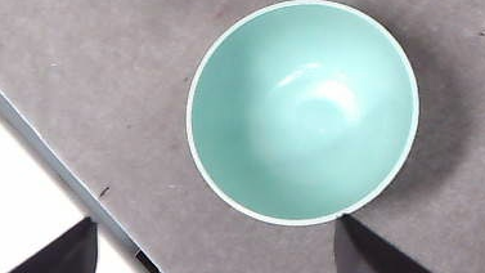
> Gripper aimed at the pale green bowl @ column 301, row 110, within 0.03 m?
No
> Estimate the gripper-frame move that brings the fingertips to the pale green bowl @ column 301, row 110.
0.053 m to the right; 0.063 m down; 0.219 m forward
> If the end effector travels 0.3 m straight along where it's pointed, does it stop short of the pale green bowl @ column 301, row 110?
No
